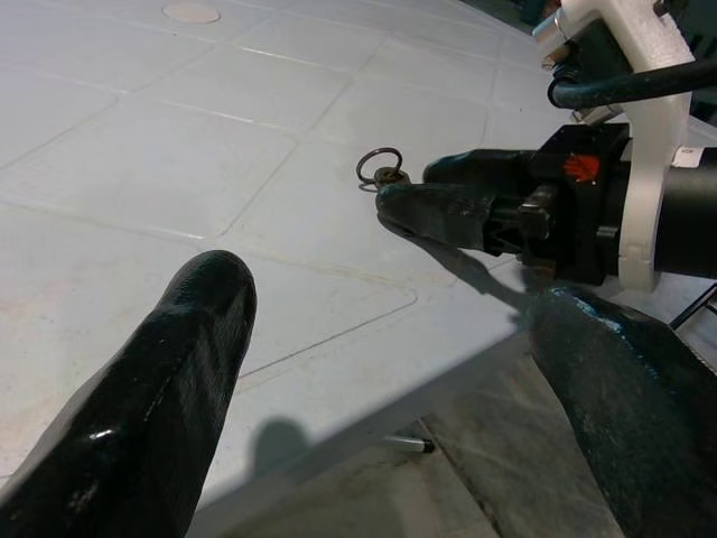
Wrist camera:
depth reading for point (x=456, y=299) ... 196 mm
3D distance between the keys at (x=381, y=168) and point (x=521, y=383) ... 896 mm
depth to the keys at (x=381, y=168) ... 248 mm
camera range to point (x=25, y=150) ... 217 mm
